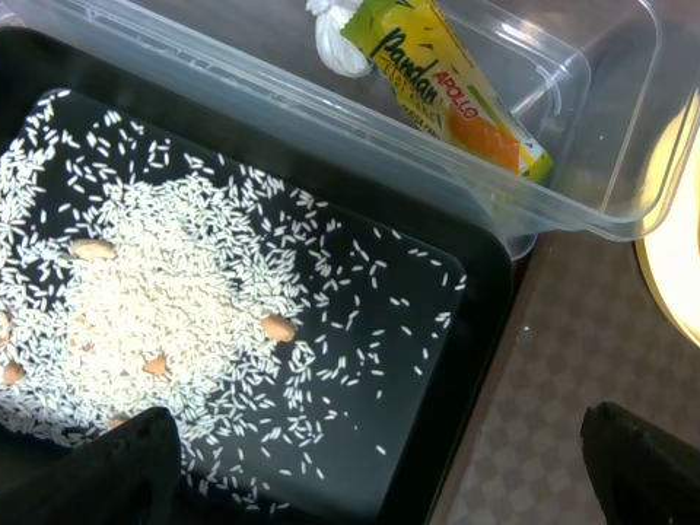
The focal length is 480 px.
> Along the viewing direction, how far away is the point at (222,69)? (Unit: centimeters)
about 16.9 cm
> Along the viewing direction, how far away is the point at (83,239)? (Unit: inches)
about 9.8 in
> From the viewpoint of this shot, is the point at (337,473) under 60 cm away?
yes
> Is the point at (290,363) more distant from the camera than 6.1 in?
yes
